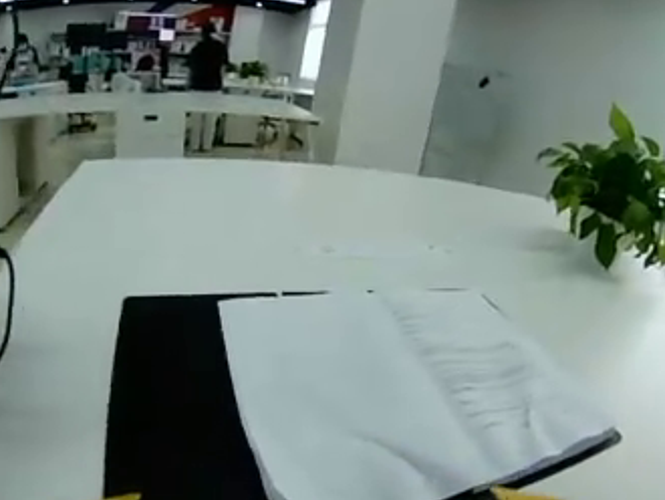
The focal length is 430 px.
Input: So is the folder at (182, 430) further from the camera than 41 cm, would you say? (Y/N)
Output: N
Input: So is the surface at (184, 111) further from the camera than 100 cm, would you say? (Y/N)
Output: Y
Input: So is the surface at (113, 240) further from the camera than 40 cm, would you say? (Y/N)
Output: Y
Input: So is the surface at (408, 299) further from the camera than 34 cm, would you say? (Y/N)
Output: Y
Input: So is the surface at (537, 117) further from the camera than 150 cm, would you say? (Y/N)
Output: Y
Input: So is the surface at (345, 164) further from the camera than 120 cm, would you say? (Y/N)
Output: Y
